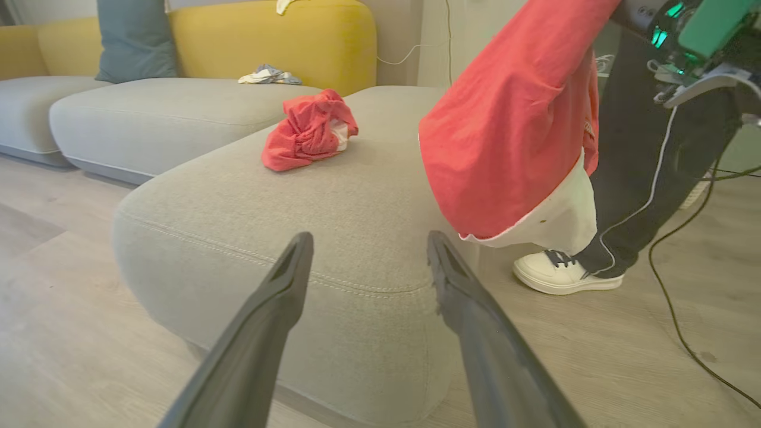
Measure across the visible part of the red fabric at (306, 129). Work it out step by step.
Physical size ≈ 14.2 cm
Opposite edges: (265, 144), (351, 113)
Size in pixels = √((351 - 265)² + (144 - 113)²) = 91 px
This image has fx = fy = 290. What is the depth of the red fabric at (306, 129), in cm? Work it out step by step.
Distance from the camera = focal length · physical size / size in pixels = 290 · 14.2 / 91 = 45.3 cm
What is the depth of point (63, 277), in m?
0.754
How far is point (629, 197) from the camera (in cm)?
58.0
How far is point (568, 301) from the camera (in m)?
0.713
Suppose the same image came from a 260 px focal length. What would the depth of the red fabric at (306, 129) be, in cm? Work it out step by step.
Distance from the camera = focal length · physical size / size in pixels = 260 · 14.2 / 91 = 40.6 cm
